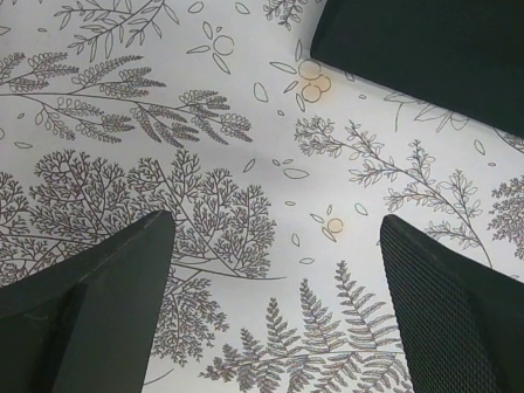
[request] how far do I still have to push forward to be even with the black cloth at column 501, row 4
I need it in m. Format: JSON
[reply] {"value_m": 0.096}
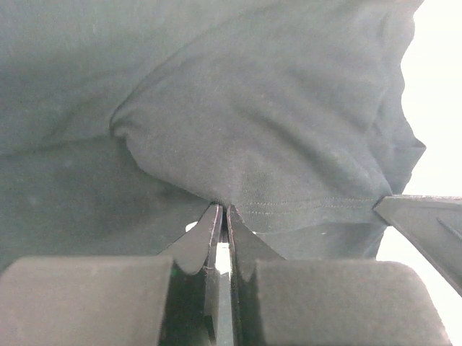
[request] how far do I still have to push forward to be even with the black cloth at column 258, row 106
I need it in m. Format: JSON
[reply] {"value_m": 0.057}
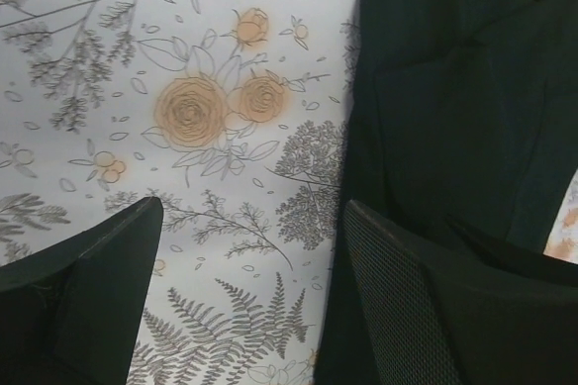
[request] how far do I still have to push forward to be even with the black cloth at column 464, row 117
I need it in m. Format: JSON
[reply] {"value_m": 0.116}
